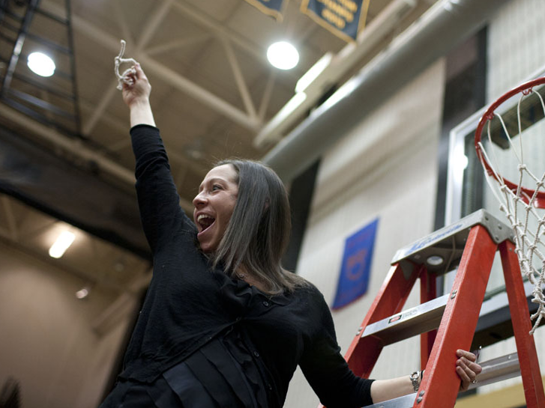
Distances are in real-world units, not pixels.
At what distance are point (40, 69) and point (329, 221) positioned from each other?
3.93 metres

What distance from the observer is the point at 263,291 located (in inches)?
58.7

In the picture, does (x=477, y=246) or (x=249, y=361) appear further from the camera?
(x=477, y=246)

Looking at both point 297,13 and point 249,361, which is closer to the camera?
point 249,361

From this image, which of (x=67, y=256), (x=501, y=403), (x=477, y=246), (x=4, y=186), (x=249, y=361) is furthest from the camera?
(x=67, y=256)

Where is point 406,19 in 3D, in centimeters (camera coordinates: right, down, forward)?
(162, -222, 737)

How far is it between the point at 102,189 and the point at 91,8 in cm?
270

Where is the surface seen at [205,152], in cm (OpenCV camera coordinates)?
(-103, -79, 951)

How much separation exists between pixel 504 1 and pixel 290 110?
10.1ft

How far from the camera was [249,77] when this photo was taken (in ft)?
28.1

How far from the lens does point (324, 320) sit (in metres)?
1.59

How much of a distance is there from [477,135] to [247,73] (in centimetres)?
628

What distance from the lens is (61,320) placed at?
13.5m

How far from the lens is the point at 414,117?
579cm

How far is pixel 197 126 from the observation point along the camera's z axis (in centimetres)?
961

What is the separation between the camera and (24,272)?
13.1 meters

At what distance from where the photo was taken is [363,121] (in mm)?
6825

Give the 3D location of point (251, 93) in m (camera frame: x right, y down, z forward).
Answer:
(-0.30, -1.58, 8.79)

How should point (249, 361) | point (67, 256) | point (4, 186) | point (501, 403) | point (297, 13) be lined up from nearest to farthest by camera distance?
1. point (249, 361)
2. point (501, 403)
3. point (4, 186)
4. point (297, 13)
5. point (67, 256)

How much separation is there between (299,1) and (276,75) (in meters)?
1.16

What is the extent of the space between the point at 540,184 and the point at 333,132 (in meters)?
4.31

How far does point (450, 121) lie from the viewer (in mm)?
5070

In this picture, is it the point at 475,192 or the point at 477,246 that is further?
the point at 475,192
